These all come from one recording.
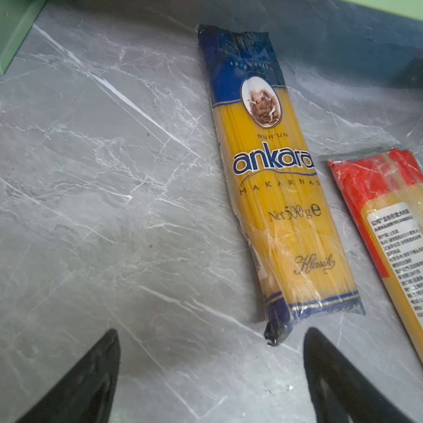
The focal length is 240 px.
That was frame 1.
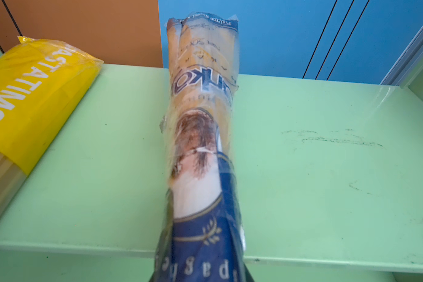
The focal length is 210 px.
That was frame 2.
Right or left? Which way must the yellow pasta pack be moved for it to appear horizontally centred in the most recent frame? right
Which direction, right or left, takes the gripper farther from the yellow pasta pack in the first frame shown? left
